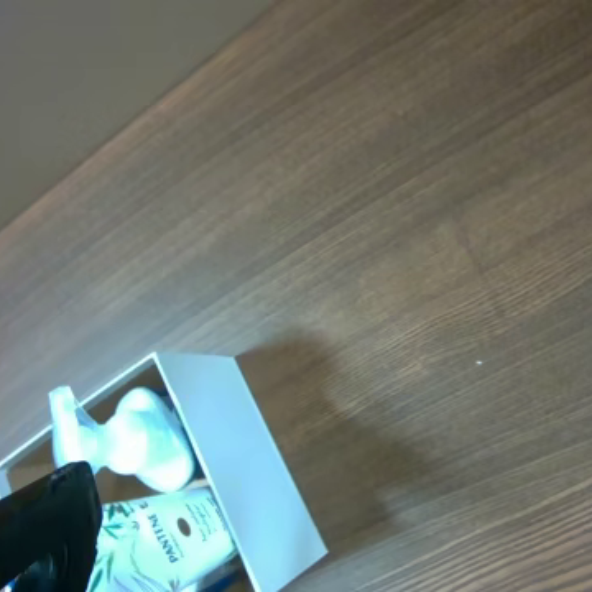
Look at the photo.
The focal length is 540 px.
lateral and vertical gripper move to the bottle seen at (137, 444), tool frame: 15.5 cm left / 16.6 cm down
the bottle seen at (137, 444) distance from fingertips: 30.7 cm
